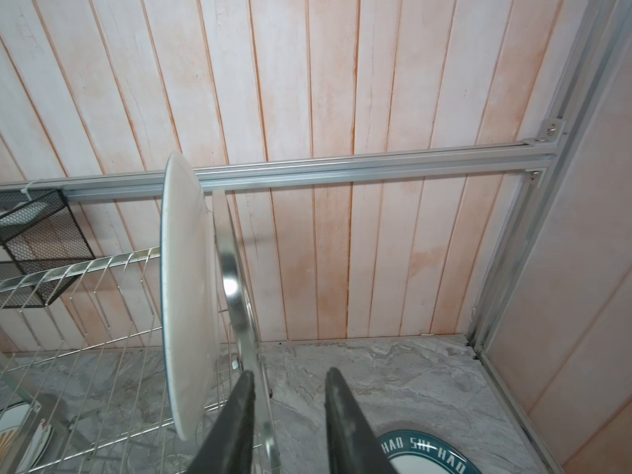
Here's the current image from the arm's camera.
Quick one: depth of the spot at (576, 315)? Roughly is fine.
43 cm
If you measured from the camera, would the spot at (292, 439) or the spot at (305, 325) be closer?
The spot at (292, 439)
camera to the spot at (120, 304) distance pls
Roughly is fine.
55 cm
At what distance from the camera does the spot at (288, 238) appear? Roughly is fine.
50 cm
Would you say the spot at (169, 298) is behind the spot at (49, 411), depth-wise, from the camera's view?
Nope
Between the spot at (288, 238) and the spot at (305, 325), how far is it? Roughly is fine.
22 cm
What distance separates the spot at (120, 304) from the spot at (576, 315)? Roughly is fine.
82 cm
